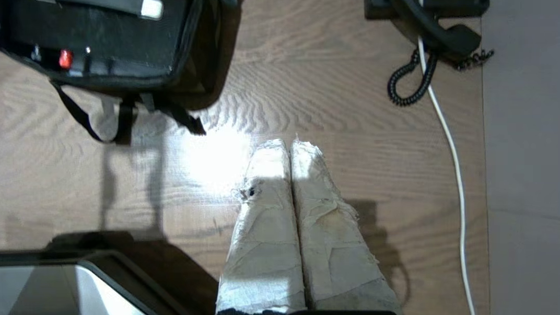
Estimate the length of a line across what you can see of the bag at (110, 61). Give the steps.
True span ≈ 29.7 cm
Endpoints: (19, 61), (217, 61)
Span in the image = 217 − 19 = 198 px
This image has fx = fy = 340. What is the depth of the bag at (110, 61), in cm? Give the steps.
Distance from the camera = focal length × true span ÷ span in the image = 340 × 29.7 ÷ 198 = 51.0 cm
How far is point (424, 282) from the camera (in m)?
0.625
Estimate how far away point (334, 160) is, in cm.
62.8
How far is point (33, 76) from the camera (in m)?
0.654
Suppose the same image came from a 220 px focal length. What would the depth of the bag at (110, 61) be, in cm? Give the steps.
Distance from the camera = focal length × true span ÷ span in the image = 220 × 29.7 ÷ 198 = 33.0 cm
